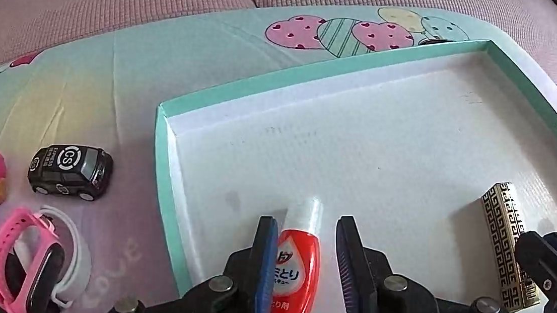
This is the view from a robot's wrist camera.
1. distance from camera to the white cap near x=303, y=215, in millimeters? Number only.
153
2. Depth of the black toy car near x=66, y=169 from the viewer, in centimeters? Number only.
14.8
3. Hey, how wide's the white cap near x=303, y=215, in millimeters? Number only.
18
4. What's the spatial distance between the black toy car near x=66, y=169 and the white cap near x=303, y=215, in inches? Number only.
5.8
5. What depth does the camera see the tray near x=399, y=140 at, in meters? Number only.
0.203
